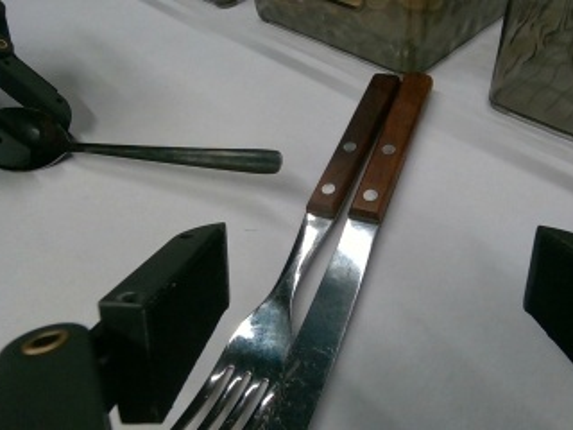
Q: gripper aperture needed for the wooden handle located at (348, 160) (mm)?
A: 14 mm
Q: Distance of the wooden handle located at (348, 160) from the lens (mm)?
A: 172 mm
